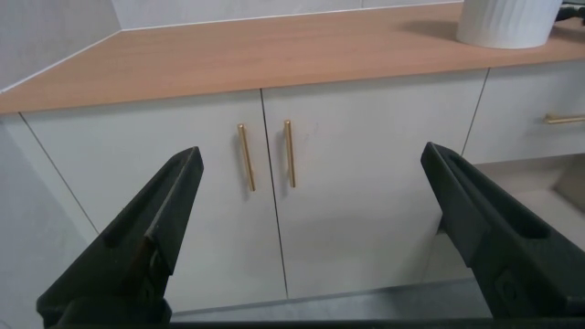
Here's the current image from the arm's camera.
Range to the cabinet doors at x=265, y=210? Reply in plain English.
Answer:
The picture puts the cabinet doors at x=265, y=210 at a depth of 67cm.
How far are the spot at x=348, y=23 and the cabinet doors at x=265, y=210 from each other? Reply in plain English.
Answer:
The distance from the spot at x=348, y=23 to the cabinet doors at x=265, y=210 is 56cm.
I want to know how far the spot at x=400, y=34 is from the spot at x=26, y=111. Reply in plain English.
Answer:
Measured in 3D, the distance from the spot at x=400, y=34 to the spot at x=26, y=111 is 74cm.
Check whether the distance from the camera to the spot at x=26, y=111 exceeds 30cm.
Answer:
Yes
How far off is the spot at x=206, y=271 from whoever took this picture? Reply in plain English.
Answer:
Seen from the camera, the spot at x=206, y=271 lies at a depth of 78cm.
